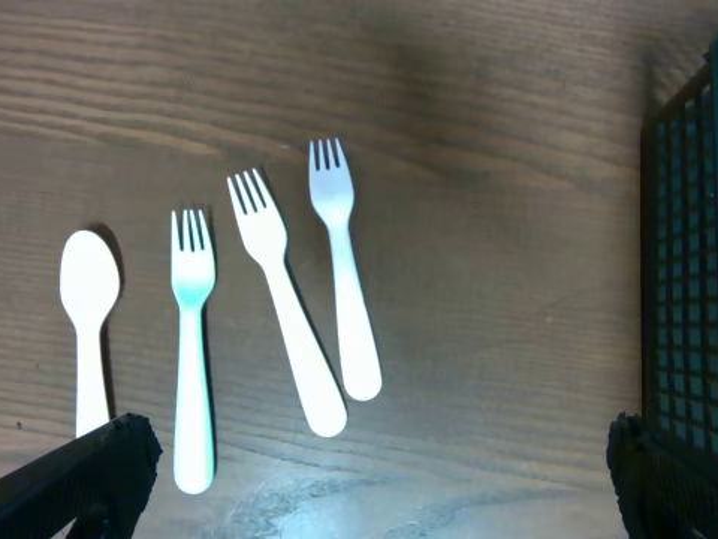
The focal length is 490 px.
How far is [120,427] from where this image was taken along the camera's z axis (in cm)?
8.7

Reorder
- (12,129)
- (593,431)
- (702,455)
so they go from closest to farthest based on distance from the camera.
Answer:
(702,455), (593,431), (12,129)

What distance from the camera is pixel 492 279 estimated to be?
11.55 inches

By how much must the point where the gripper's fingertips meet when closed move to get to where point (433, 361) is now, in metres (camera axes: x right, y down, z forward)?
(0.041, 0.021, 0.193)

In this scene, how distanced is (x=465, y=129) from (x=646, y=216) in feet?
0.406

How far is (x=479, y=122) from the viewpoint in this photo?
1.002 feet

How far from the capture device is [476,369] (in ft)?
0.941

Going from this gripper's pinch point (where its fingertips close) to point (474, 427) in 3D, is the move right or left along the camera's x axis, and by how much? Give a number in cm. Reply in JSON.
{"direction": "right", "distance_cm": 6.5}

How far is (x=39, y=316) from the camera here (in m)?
0.292

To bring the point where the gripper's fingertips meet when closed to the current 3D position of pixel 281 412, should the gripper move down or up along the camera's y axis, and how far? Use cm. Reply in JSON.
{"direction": "down", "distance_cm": 4.9}

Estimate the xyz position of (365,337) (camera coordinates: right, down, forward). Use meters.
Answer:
(0.004, 0.040, 0.288)

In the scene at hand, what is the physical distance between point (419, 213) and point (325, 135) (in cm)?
7.6

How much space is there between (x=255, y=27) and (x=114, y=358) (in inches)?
8.77

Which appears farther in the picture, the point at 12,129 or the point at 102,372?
the point at 12,129

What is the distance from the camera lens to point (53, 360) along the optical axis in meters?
0.289

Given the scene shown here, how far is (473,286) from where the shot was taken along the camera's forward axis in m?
0.293

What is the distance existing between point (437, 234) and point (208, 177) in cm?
14.5

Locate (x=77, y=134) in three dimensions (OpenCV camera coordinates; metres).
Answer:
(-0.174, -0.084, 0.306)

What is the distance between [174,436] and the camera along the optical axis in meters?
0.283

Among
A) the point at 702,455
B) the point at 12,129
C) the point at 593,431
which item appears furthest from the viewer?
the point at 12,129

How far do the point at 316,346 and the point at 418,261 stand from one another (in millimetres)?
79

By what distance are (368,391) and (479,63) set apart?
0.716 ft

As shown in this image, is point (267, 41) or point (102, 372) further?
point (267, 41)

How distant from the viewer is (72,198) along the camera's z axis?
30.1 cm

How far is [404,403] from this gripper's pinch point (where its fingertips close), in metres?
0.196

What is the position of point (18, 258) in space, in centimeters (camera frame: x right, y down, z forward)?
(-20.3, -0.7, 29.7)

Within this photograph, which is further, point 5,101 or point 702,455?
point 5,101
